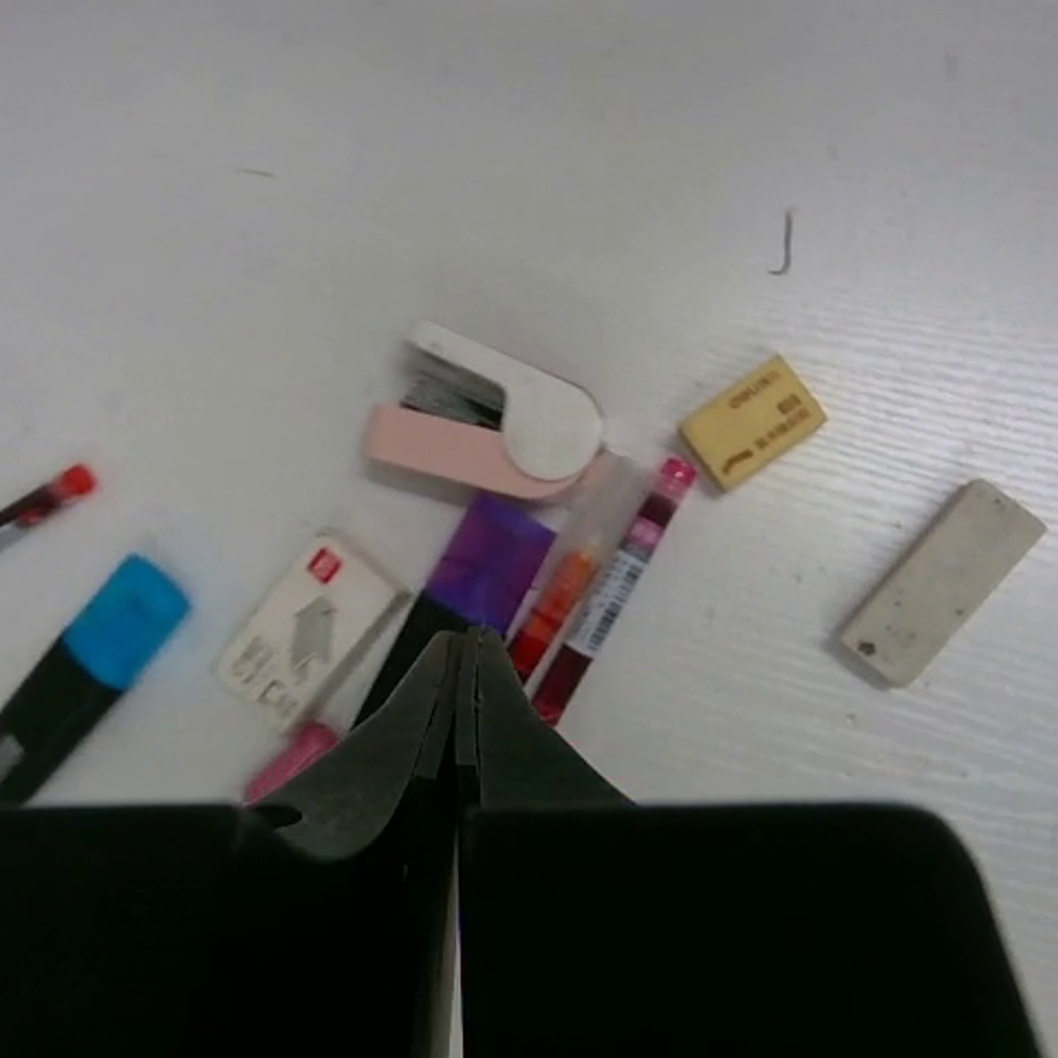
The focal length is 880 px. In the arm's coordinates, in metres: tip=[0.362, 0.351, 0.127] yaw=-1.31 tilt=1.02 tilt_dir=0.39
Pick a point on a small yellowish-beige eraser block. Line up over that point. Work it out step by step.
Small yellowish-beige eraser block: at (768, 413)
Spot straight below the gripper: (556, 648)
Offset right in the picture ≈ 0.058 m
Offset up in the picture ≈ 0.060 m
Picture right, in the arm's axes = (cos(yaw), sin(yaw)) = (cos(-1.31), sin(-1.31)) = (0.258, -0.966)
Picture up, in the arm's axes = (-sin(yaw), cos(yaw)) = (0.966, 0.258)
Move = offset right · picture right + offset up · picture up = 0.058 · (0.258, -0.966) + 0.060 · (0.966, 0.258) = (0.073, -0.041) m
New position = tip + move = (0.362, 0.351) + (0.073, -0.041) = (0.435, 0.310) m
Distance to move = √(0.073² + (-0.041)²) = 0.084 m
Lined up before moving (within 0.02 m)? 0.084 ≥ 0.02, so no
